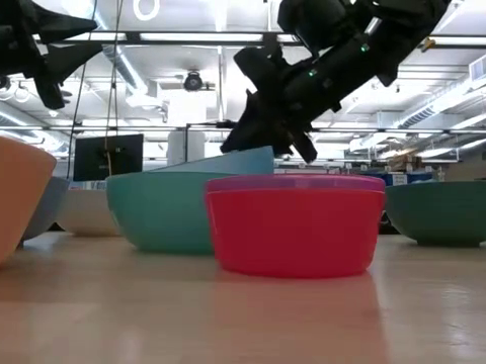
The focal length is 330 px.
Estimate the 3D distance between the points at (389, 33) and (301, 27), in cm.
9.7
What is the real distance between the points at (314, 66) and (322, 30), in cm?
3.9
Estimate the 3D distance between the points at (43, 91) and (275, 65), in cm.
32.2
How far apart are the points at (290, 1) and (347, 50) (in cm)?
8.9
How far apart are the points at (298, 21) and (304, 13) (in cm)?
1.1
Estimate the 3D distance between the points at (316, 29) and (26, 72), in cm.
36.2
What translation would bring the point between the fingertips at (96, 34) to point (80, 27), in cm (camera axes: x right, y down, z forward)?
-0.7, 0.5, -3.2
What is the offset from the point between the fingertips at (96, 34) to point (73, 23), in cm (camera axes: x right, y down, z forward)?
-1.5, 0.2, -3.5
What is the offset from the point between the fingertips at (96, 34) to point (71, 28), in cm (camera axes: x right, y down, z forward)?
-1.5, 1.1, -4.1
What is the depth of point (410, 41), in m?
0.363
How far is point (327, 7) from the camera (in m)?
0.370
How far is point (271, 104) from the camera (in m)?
0.341
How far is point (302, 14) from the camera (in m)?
0.379
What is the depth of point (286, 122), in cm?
41.5
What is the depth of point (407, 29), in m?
0.358
